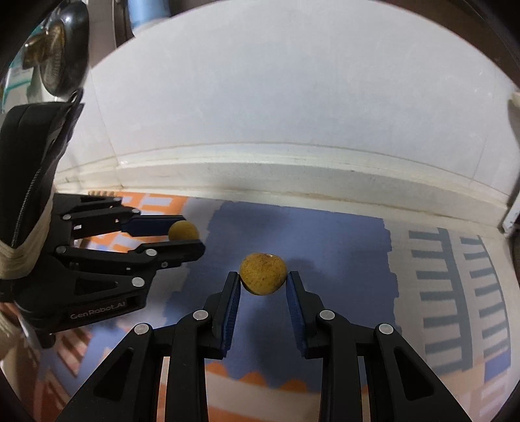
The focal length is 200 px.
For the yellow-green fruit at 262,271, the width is 2.7 centimeters.
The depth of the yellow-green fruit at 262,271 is 10.4 centimeters.
